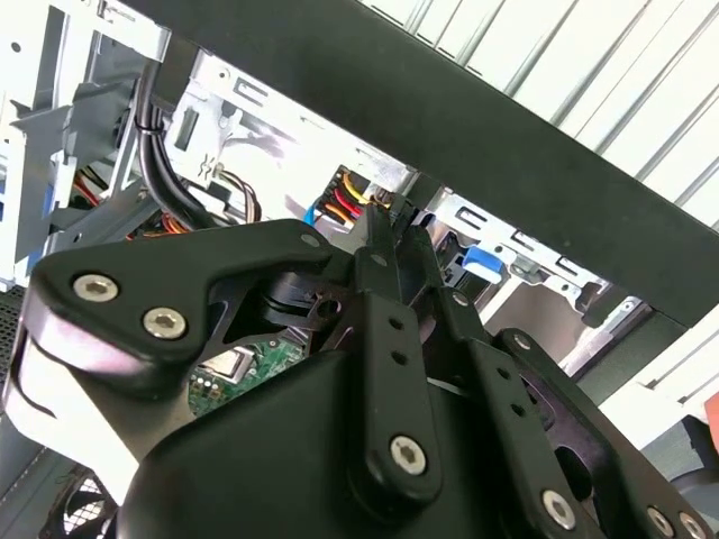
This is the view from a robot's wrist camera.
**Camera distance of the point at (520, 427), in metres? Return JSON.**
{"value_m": 0.080}

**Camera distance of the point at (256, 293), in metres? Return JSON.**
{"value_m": 0.108}

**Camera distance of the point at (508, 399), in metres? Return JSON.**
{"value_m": 0.086}

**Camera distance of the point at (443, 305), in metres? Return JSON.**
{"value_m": 0.120}

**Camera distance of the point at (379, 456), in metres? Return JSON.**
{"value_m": 0.061}

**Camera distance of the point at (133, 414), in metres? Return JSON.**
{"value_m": 0.067}

